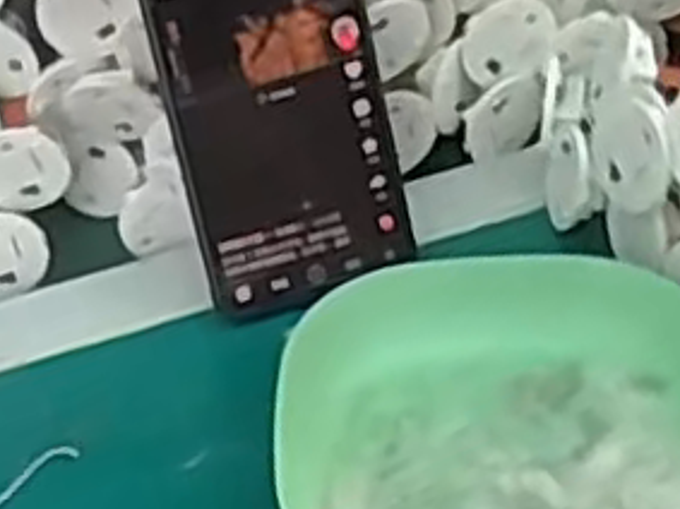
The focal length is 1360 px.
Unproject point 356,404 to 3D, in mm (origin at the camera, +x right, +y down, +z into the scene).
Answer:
(6, 51, 464)

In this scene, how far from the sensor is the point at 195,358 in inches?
18.86

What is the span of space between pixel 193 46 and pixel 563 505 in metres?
0.199

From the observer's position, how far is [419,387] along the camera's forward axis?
1.545 feet

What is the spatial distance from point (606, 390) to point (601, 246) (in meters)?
0.074

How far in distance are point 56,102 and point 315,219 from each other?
118 millimetres

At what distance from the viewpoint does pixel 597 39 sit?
0.539 metres

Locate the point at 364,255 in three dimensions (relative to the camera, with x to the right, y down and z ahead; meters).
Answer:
(0.009, 0.001, 0.502)

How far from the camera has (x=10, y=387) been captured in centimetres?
48.2

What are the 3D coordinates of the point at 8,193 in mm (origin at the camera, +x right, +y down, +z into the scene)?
(-129, -24, 527)

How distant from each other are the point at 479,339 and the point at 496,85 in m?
0.120

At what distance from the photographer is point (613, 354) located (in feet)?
1.540

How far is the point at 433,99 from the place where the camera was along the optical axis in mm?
546

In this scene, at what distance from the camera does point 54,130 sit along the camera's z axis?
1.757 feet

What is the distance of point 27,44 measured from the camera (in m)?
0.531

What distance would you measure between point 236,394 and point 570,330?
0.118 meters

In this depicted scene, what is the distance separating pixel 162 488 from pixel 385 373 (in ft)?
0.292

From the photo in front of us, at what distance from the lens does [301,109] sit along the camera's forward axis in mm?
488
